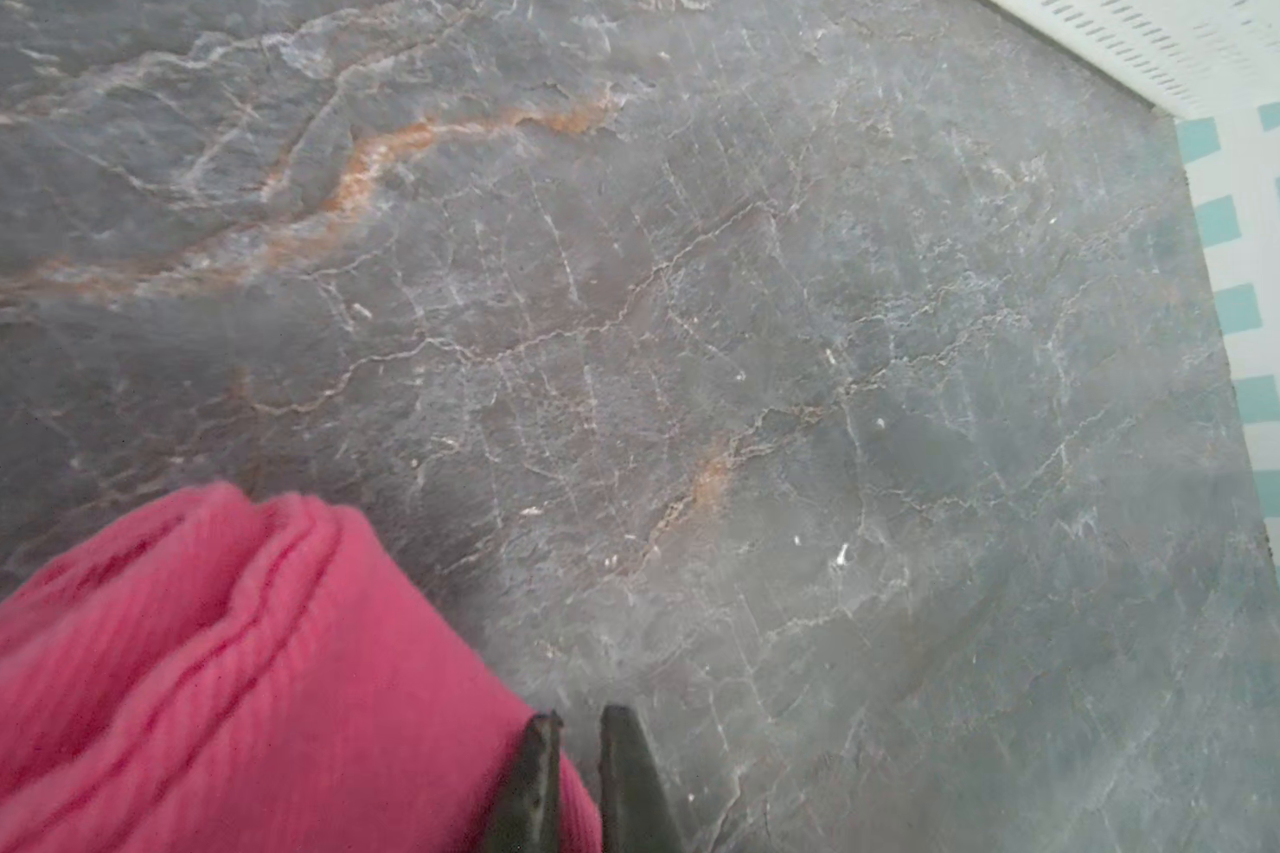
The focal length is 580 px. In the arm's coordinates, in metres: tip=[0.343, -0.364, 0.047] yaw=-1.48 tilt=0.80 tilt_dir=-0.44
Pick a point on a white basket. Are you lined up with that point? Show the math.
White basket: at (1221, 10)
Where the gripper would land if it went straight down: (500, 696)
Error right in the image ~ 0.324 m
Error up in the image ~ 0.256 m
Image right, in the arm's axes = (cos(yaw), sin(yaw)) = (cos(-1.48), sin(-1.48)) = (0.091, -0.996)
Image up, in the arm's axes = (-sin(yaw), cos(yaw)) = (0.996, 0.091)
Move = error right * image right + error up * image up = 0.324 * (0.091, -0.996) + 0.256 * (0.996, 0.091) = (0.284, -0.299) m
Goal = tip + move = (0.343, -0.364) + (0.284, -0.299) = (0.627, -0.663) m
Distance to move = sqrt(0.284**2 + (-0.299)**2) = 0.412 m
Lined up (within 0.02 m)? 0.412 >= 0.02, so no
